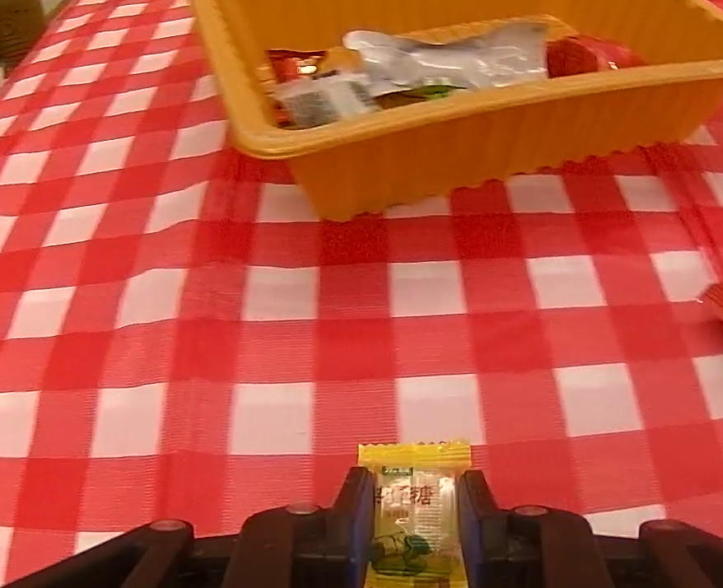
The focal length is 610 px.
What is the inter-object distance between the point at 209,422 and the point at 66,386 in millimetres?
64

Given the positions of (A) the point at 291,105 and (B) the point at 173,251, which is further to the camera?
(A) the point at 291,105

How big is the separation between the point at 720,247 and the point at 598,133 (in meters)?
0.079

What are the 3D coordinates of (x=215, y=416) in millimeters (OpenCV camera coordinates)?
(-51, 42, 206)

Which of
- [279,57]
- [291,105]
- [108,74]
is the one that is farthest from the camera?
[108,74]

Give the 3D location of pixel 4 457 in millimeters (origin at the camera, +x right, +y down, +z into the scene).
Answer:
(-137, 59, 198)

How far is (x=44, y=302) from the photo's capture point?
0.247 metres

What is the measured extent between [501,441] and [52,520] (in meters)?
0.157

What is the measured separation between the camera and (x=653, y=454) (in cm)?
18.6

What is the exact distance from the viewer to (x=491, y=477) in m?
0.186

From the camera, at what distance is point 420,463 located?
0.479ft

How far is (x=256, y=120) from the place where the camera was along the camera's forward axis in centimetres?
20.9

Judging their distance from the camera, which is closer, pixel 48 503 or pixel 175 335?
pixel 48 503

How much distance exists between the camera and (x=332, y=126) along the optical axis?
0.203 m

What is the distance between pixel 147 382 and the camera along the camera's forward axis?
0.216m

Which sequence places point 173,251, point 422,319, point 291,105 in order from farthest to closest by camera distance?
point 291,105 → point 173,251 → point 422,319

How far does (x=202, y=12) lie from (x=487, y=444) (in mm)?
246

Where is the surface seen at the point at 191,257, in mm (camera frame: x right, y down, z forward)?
(-72, -16, 254)

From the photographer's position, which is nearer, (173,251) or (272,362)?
(272,362)

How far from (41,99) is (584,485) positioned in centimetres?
40.5

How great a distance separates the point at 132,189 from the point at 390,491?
0.725 ft

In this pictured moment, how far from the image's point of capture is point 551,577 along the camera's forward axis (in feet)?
0.246

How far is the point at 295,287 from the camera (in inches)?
9.54
